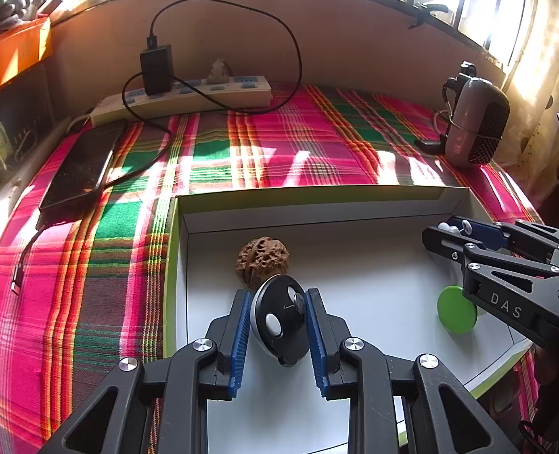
> Next: the walnut at (262, 256) or the shallow white box at (357, 225), which is closer to the camera?
The walnut
> How far is the plaid-covered counter at (276, 148) to the walnut at (262, 256)?
About 141 millimetres
> Identify the one closer to the camera: the plaid-covered counter at (276, 148) or the green disc at (456, 310).
The green disc
> Along the camera's viewing axis, how much farther is the point at (400, 349) than the point at (219, 380)?
About 58 millimetres
